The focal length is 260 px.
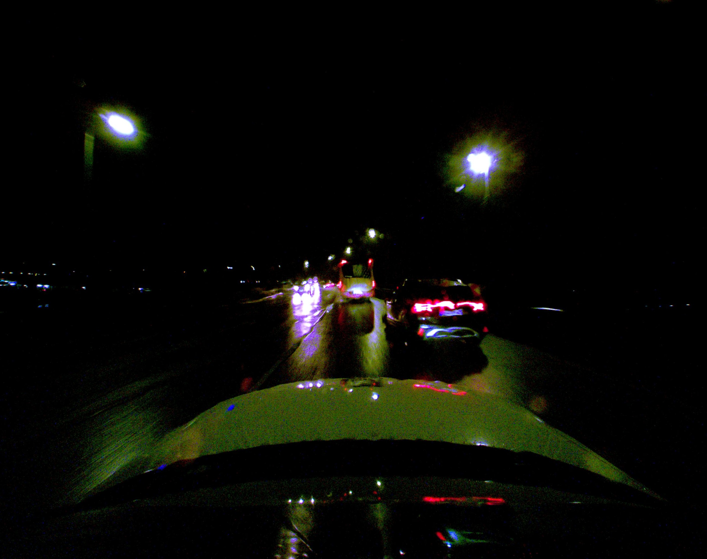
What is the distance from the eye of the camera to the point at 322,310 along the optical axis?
46.1 ft

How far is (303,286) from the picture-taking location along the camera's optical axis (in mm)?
35216

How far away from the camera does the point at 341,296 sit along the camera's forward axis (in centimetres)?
1860

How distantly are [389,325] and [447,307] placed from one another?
121 inches

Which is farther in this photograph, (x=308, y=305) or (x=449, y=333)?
(x=308, y=305)

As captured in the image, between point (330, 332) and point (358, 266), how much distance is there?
10.9m

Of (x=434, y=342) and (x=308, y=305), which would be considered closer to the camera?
(x=434, y=342)

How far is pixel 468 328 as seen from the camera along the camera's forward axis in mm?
5177

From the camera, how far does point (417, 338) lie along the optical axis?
517cm

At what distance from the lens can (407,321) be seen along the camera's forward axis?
238 inches

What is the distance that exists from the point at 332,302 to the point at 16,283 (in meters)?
18.6

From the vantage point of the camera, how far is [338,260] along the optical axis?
61.3 feet

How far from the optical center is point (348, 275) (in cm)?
1863

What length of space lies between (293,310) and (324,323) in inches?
214

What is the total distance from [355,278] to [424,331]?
1354 cm

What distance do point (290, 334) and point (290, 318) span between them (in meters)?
3.57

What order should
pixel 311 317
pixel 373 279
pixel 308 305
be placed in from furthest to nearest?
1. pixel 373 279
2. pixel 308 305
3. pixel 311 317

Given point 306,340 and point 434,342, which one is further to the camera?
point 306,340

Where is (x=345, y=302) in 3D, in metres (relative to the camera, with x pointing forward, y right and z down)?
(18.61, -0.94, 1.73)

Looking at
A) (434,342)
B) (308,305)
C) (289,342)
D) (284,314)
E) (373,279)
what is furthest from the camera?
(373,279)

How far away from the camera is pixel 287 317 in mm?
11812

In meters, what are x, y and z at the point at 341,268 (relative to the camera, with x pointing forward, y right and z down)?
(18.61, -1.16, -0.63)

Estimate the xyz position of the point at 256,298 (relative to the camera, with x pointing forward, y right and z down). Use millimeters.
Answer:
(24134, -9332, 1848)
